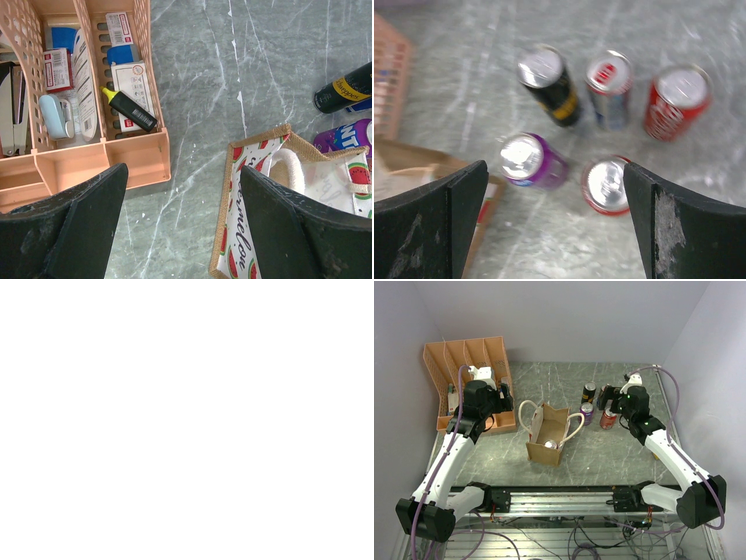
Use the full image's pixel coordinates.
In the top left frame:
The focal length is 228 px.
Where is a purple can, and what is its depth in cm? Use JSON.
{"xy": [349, 136], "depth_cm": 37.1}
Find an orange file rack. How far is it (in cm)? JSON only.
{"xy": [145, 154], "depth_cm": 37.9}
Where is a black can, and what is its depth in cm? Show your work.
Position in the image: (343, 90)
Opposite edges: (340, 78), (353, 104)
Span in pixels = √((353 - 340)² + (104 - 78)²) = 29 px
Actual span ≈ 5.1 cm
Distance = focal length × actual span / span in pixels = 228 × 5.1 / 29 = 40.1 cm
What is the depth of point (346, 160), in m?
0.31
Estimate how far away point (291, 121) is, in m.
0.46
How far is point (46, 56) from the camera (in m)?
0.36
